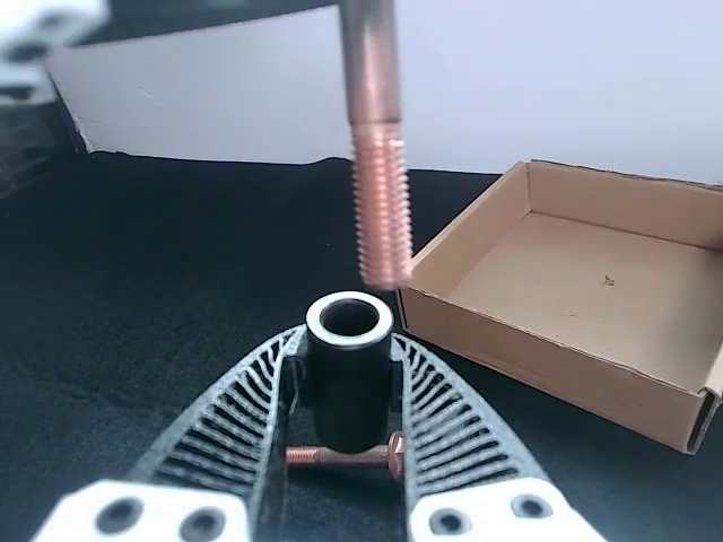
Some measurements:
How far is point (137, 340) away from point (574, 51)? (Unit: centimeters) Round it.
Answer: About 36 centimeters.
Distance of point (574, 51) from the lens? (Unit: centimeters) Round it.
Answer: About 36 centimeters.
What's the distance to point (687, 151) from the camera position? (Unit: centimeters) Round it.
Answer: About 37 centimeters.
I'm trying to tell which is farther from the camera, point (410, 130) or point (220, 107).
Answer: Point (220, 107).
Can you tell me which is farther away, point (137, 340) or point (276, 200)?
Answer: Point (276, 200).
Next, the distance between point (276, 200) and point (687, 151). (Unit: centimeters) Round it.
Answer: About 33 centimeters.
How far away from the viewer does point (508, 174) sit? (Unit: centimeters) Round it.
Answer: About 36 centimeters.
